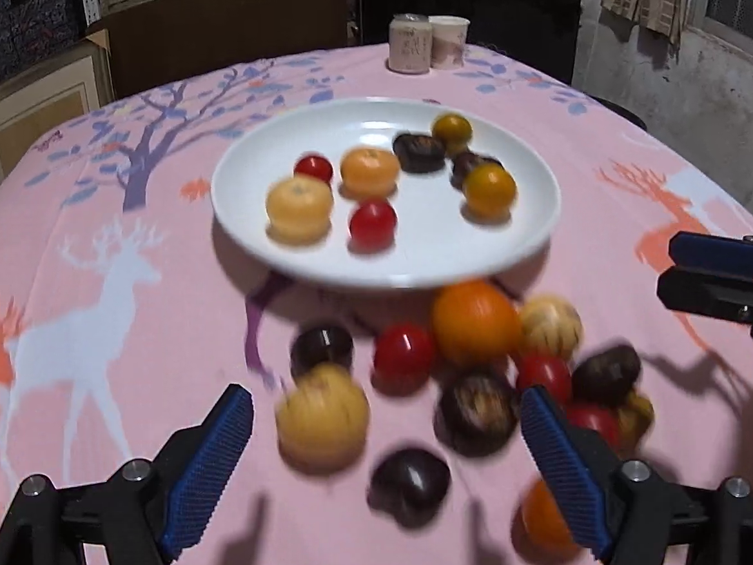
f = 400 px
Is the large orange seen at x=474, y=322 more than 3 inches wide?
no
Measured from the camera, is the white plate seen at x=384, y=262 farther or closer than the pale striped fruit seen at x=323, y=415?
farther
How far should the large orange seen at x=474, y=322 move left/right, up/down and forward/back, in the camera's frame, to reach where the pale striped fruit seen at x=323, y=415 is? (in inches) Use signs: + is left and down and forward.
(2.6, 1.3, -1.1)
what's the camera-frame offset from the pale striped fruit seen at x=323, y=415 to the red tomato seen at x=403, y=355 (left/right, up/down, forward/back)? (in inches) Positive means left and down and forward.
(-1.3, -0.7, 1.3)
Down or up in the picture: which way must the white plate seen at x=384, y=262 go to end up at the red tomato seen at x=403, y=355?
down
